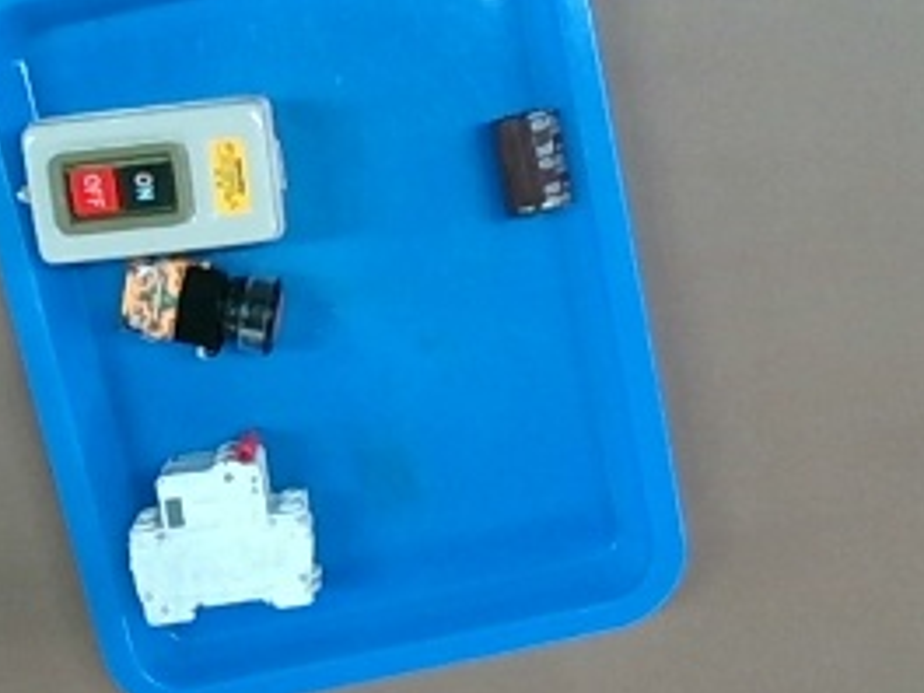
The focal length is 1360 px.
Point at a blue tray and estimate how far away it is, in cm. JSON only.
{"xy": [593, 400], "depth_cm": 61.6}
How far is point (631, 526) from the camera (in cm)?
61.3
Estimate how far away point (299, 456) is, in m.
0.62
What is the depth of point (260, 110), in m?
0.54
